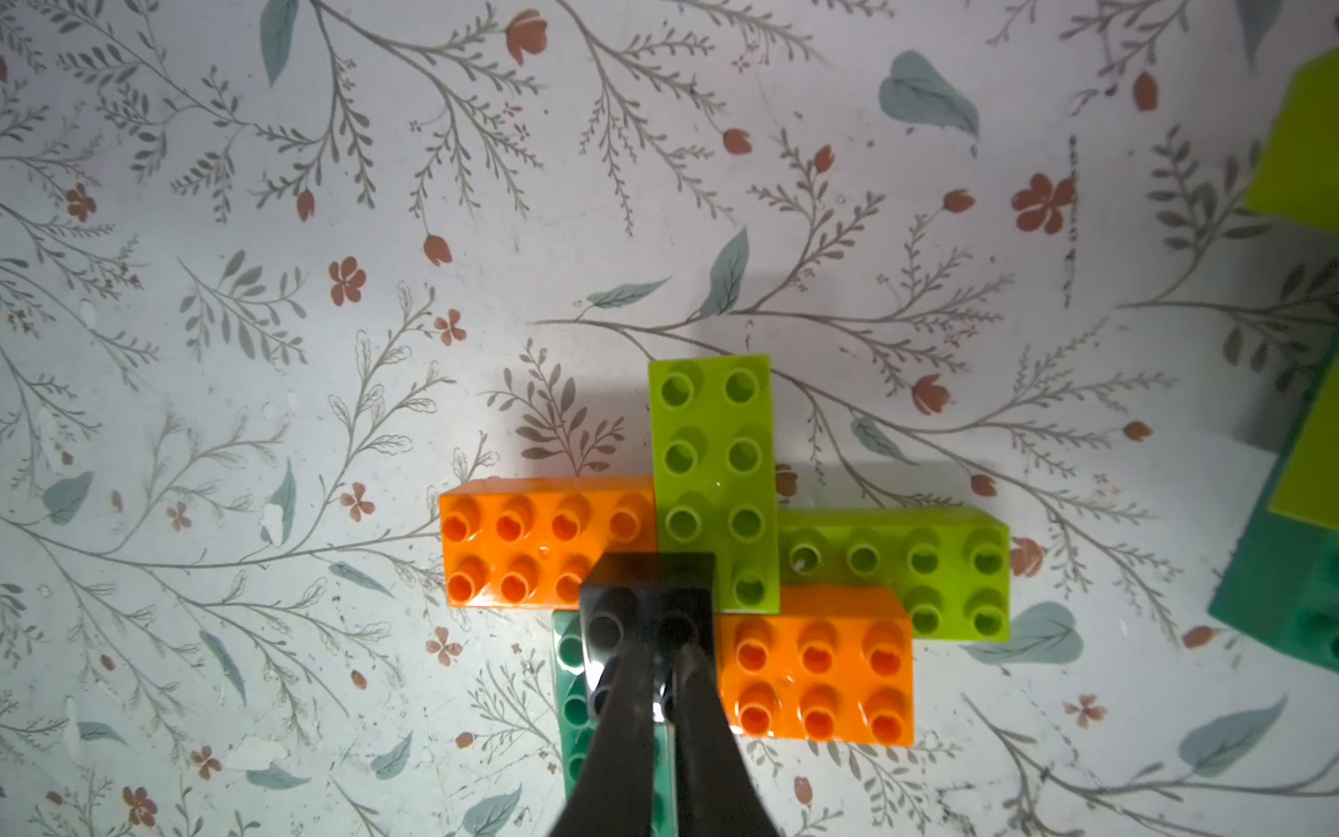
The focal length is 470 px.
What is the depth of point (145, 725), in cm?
21.2
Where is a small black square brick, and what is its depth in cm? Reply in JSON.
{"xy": [648, 597], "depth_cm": 10.7}
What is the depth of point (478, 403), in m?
0.17
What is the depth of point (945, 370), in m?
0.15
